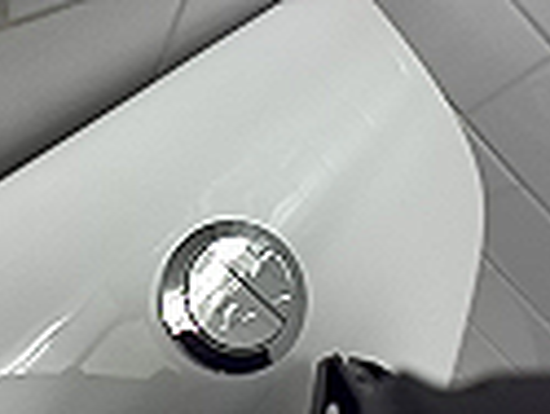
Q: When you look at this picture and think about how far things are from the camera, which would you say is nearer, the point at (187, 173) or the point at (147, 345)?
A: the point at (147, 345)
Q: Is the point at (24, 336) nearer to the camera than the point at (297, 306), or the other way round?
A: the point at (24, 336)
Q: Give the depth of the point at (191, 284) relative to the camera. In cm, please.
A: approximately 15.1 cm
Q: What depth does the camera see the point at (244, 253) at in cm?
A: approximately 16.5 cm
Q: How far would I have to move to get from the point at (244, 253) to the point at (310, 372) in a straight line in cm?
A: approximately 5.5 cm
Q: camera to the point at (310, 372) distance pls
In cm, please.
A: approximately 15.8 cm
